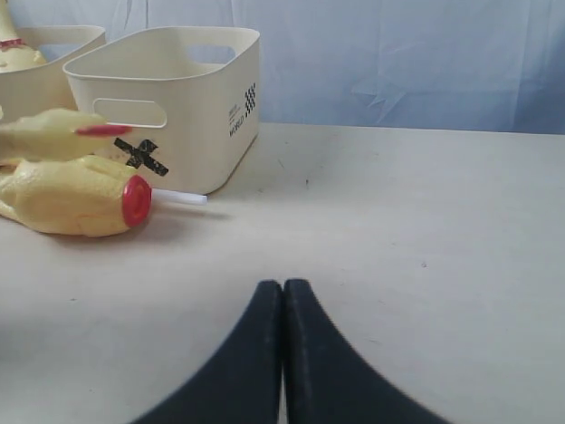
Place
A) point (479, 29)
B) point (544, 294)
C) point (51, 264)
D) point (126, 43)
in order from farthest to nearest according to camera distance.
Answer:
1. point (479, 29)
2. point (126, 43)
3. point (51, 264)
4. point (544, 294)

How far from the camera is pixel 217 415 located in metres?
0.063

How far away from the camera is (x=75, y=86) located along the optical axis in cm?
44.9

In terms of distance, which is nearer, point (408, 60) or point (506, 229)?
point (506, 229)

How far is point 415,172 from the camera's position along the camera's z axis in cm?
55.0

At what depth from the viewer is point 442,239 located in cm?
44.0

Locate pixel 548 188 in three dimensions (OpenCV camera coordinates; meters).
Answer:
(0.302, -0.027, 0.510)

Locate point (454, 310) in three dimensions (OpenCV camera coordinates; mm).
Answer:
(138, 79, 365)

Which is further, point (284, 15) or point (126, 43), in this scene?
point (284, 15)

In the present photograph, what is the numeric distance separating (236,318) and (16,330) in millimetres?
174

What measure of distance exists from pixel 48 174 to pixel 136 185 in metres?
0.077

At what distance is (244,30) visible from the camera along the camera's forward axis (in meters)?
0.616

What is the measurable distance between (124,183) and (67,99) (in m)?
0.168

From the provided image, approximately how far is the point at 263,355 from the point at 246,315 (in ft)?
0.052

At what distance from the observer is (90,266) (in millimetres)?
422

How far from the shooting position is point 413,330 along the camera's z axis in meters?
0.350

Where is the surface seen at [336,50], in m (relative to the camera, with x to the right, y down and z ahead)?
(0.091, -0.273, 0.744)

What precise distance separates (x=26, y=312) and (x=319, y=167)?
352 millimetres

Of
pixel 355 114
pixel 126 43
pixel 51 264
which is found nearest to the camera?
pixel 51 264

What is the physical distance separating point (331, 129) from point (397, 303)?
359 millimetres

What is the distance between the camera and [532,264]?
407 millimetres

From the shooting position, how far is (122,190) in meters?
0.421
